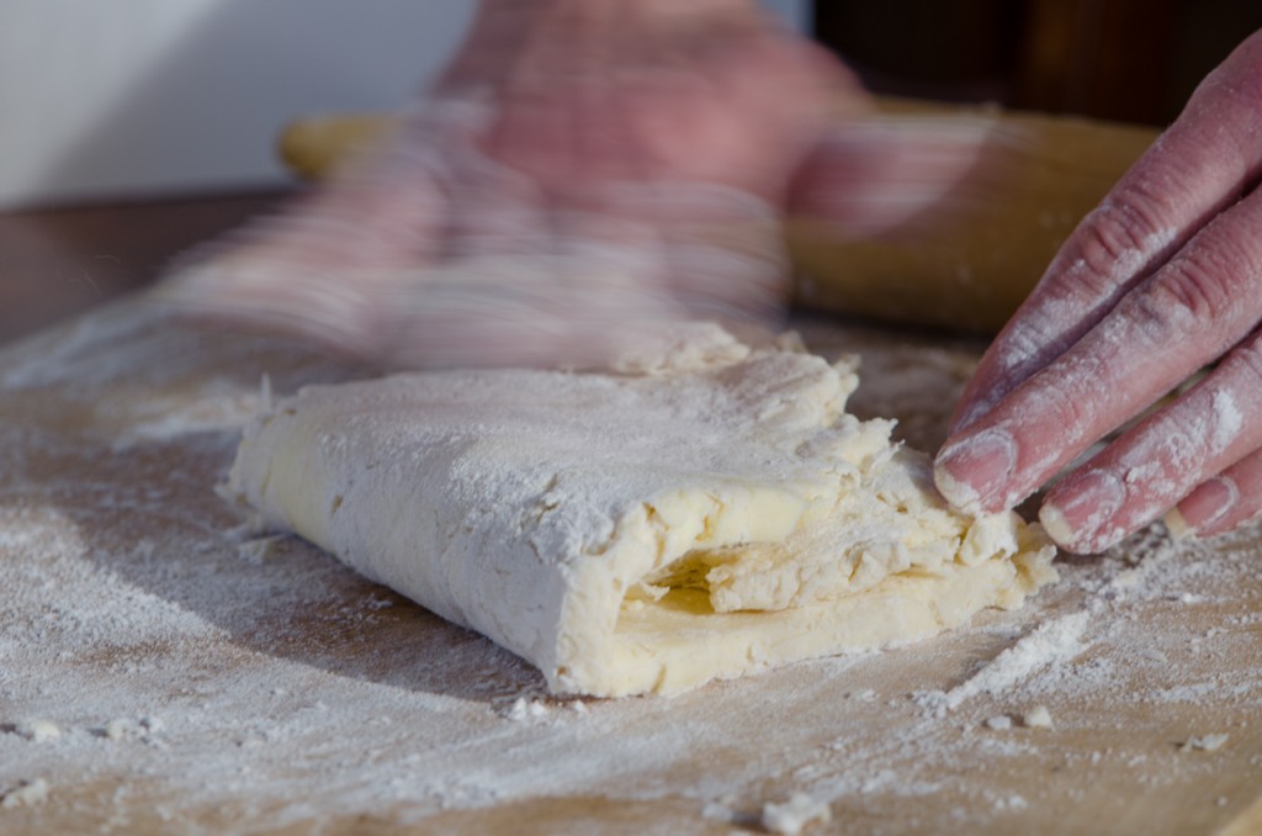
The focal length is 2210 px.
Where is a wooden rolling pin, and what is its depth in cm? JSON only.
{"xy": [911, 258], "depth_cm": 56.7}
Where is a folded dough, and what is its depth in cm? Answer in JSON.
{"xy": [637, 511], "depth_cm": 36.8}
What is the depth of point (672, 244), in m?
0.501
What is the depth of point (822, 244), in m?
0.582
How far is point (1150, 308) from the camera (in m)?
0.404
